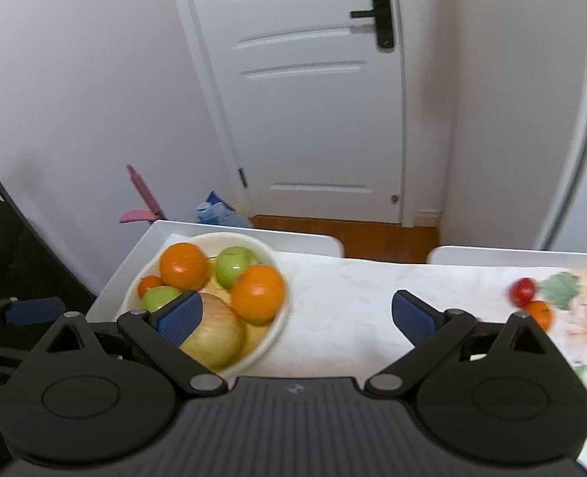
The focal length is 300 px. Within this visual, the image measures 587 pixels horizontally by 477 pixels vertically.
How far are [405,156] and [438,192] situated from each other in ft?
0.784

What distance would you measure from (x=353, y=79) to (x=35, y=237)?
107.6cm

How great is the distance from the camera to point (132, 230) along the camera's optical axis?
92.5 centimetres

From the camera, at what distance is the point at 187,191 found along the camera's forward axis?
3.909ft

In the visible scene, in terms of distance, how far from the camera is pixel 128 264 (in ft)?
1.226

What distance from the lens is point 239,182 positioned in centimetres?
150.2

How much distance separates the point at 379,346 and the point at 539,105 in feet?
1.311

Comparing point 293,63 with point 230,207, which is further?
point 230,207

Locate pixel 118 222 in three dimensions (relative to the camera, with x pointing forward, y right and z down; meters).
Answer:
(0.858, -0.556, -0.042)

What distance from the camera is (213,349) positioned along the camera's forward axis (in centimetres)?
24.8

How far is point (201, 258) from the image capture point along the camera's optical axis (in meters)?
0.350

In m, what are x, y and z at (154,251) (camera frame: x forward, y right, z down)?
(0.416, -0.202, 0.021)

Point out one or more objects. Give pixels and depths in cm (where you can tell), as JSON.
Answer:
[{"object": "small red fruit", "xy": [523, 292], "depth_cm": 25.6}, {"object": "small orange fruit", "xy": [539, 314]}]

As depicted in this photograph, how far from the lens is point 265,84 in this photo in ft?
3.619

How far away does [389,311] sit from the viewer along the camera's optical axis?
30.4 cm

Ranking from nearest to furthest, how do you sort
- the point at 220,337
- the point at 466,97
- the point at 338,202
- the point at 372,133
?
the point at 220,337, the point at 466,97, the point at 372,133, the point at 338,202

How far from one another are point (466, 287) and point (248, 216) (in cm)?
141.4

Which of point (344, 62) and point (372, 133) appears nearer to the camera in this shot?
point (344, 62)
